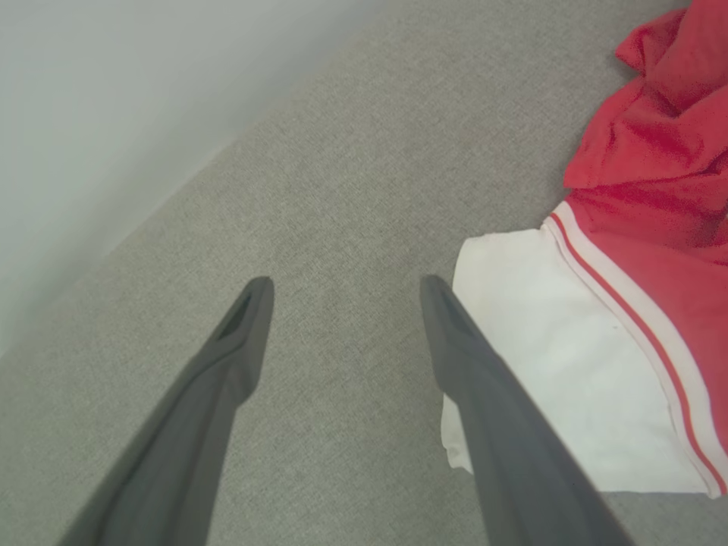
1. Quick one: depth of the point at (432, 67)? Answer in a sentence.
The camera is 10.9 in from the point at (432, 67).
2. Depth to the point at (415, 376), please. Answer in a sentence.
That's 8.7 in.
3. Report the depth value at the point at (359, 196). Tell me briefly.
Roughly 10.3 in from the viewpoint.
4. What's the z-distance of the point at (651, 460) from the camera? Answer in a sentence.
That's 7.3 in.
5. what is distance of the point at (387, 158) to the camera
Answer in a sentence.
That's 10.4 in.
6. Judge whether the point at (210, 413) lies more than 5 in away from the camera. Reply YES or NO.
NO
7. Distance of the point at (447, 254) from the lens? Tell me briefly.
Roughly 9.2 in.
